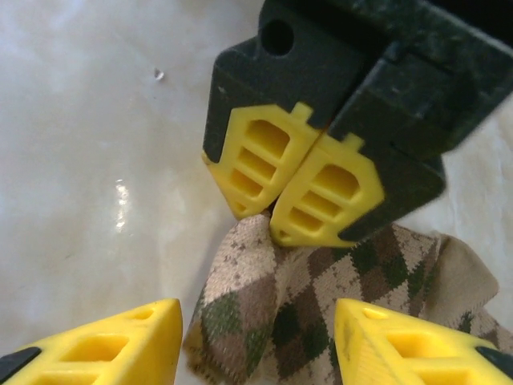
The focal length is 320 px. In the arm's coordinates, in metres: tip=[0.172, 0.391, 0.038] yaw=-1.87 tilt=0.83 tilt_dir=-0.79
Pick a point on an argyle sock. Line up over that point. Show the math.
Argyle sock: pixel (321, 322)
Where the gripper would land: (258, 315)
Gap right in the image ≈ 0.038 m
Gap up in the image ≈ -0.007 m
Image right, in the arm's axes = (cos(yaw), sin(yaw)) = (cos(-1.87), sin(-1.87)) = (-0.295, -0.956)
Image up, in the arm's axes = (-sin(yaw), cos(yaw)) = (0.956, -0.295)
Move = gap right * image right + gap up * image up = 0.038 * (-0.295, -0.956) + (-0.007) * (0.956, -0.295) = (-0.018, -0.034) m
New position = tip + move = (0.172, 0.391) + (-0.018, -0.034) = (0.154, 0.357) m
Distance to move = sqrt((-0.018)^2 + (-0.034)^2) = 0.038 m
Already lined up (within 0.02 m)? 0.038 >= 0.02, so no
